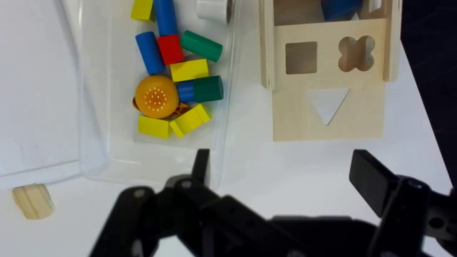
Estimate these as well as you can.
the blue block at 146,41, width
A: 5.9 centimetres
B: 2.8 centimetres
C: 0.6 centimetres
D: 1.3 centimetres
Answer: B
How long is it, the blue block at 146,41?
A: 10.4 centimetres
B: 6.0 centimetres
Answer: B
